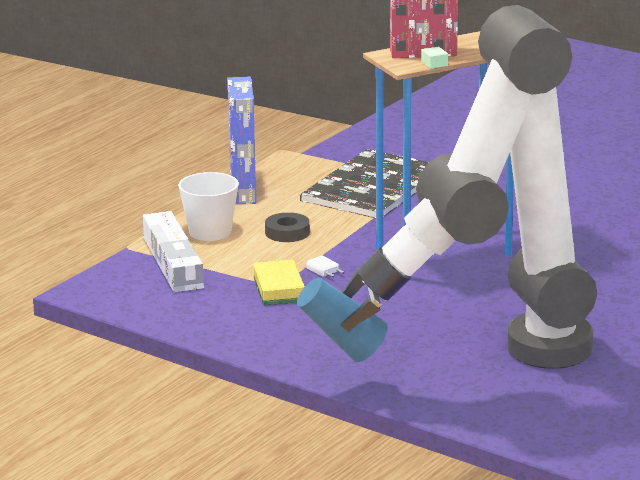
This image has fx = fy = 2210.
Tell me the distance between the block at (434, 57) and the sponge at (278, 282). 0.39 metres
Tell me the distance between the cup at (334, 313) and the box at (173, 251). 0.44 metres
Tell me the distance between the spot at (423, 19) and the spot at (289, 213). 0.43 metres
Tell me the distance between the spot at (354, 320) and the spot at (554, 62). 0.41 metres
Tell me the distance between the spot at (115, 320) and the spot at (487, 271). 0.55 metres
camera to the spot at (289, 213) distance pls 3.37 metres
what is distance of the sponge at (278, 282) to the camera 3.14 metres
